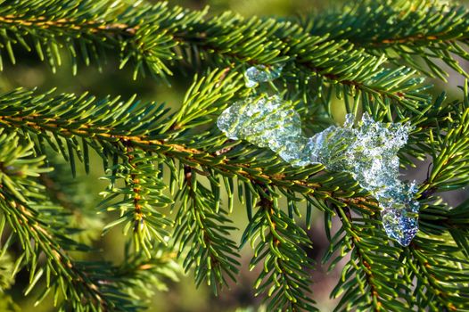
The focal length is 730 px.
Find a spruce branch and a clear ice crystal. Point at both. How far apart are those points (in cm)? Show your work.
Spruce branch: at (204, 234), depth ≈ 35.4 cm
Clear ice crystal: at (335, 152), depth ≈ 36.1 cm
Difference across the image ≈ 7.6 cm
Depth difference = 36.1 - 35.4 = 0.7 cm
Straight-line distance = sqrt(difference across the image^2 + depth difference^2) = sqrt(7.6^2 + 0.7^2) = 7.6 cm
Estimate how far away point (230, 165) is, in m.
0.354
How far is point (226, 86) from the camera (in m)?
0.394
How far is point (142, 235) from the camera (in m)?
0.340
